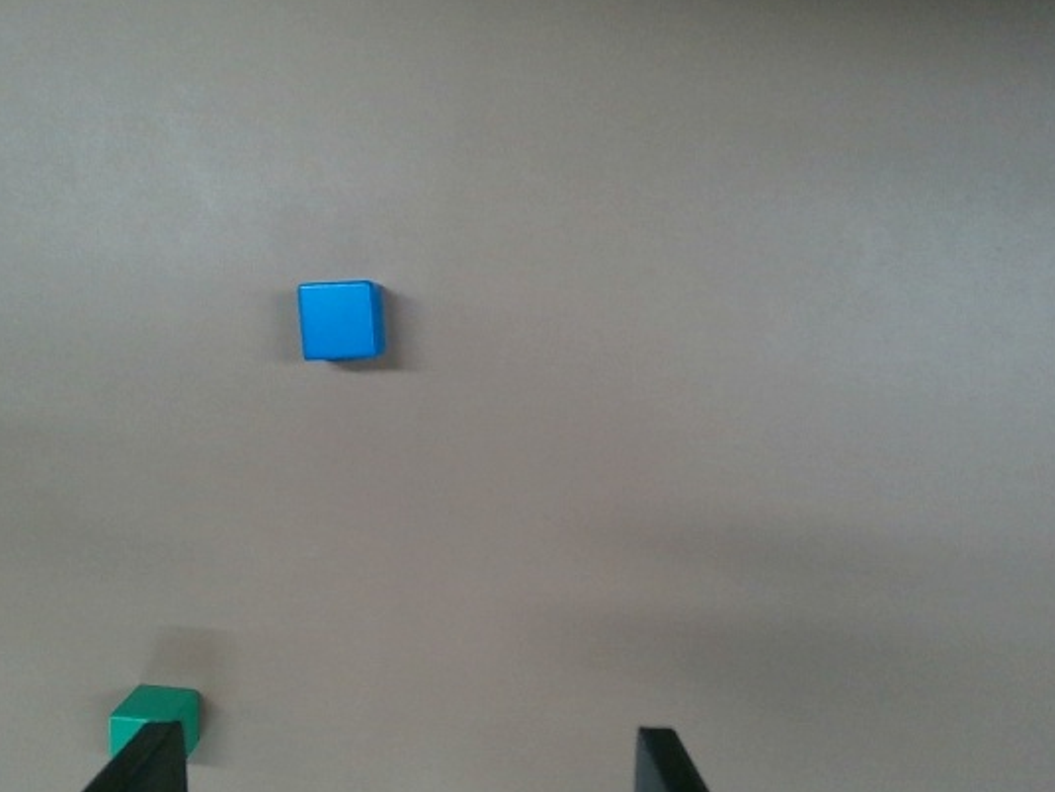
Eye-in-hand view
Q1. To swap the green cube near (x=155, y=702) and the blue block near (x=342, y=324), which way should someone at the camera slide the blue block near (x=342, y=324), right or left?
A1. left

Q2. Suppose someone exchanges the positions of the blue block near (x=342, y=324) and the green cube near (x=155, y=702); where would the green cube near (x=155, y=702) sit relative to the blue block near (x=342, y=324) in the photo, left or right?
A2. right

